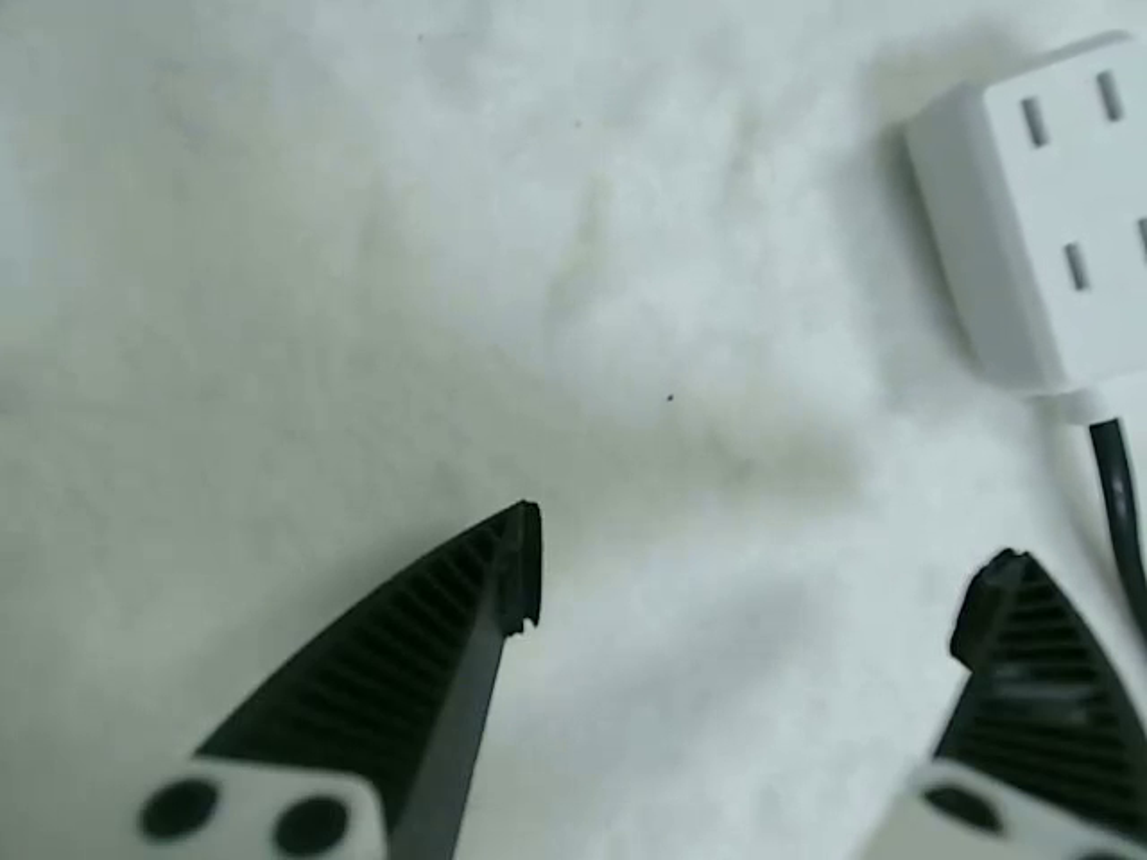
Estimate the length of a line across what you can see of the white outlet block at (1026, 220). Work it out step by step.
Physical size: about 4.8 cm
Edges: (1026, 72), (1026, 389)
Apparent size = 389 - 72 = 317 px
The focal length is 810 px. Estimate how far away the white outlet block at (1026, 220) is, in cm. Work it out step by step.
Depth = focal length * physical size / apparent size = 810 * 4.8 / 317 = 12.3 cm
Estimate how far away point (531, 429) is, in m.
0.14
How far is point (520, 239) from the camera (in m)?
0.14
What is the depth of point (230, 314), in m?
0.13
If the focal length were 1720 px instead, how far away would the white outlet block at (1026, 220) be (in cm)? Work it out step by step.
Depth = focal length * physical size / apparent size = 1720 * 4.8 / 317 = 26.0 cm
